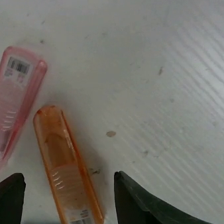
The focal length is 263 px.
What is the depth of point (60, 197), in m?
0.160
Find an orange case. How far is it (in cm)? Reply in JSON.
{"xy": [65, 170], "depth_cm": 15.7}
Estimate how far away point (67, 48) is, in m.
0.156
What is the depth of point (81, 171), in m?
0.158
